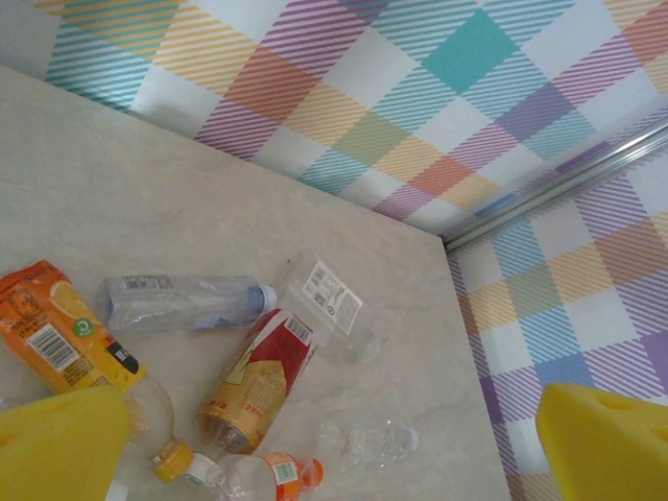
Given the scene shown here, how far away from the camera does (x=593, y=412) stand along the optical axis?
0.247ft

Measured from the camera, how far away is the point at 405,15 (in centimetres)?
44.4

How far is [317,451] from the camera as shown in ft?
1.544

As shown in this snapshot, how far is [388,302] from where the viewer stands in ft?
2.219

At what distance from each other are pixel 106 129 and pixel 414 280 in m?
0.537

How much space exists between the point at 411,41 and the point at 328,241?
301mm

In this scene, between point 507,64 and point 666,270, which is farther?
point 666,270

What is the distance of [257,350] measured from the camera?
0.411 m

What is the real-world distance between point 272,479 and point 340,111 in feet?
1.452

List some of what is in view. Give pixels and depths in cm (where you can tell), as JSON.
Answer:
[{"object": "red-and-gold bottle", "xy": [261, 381], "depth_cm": 39.1}, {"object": "clear bottle", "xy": [183, 303]}]

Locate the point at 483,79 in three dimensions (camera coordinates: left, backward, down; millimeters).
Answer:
(-206, -537, -227)

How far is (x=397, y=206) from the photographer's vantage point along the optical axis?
2.567ft

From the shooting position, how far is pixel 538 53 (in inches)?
20.12

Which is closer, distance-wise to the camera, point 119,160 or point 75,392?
point 75,392

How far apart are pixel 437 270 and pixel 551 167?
0.279 meters

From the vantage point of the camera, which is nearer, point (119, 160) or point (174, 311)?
point (174, 311)

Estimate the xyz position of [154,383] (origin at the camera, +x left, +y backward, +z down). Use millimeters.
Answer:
(145, -341, 110)

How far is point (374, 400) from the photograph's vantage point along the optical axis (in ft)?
1.840
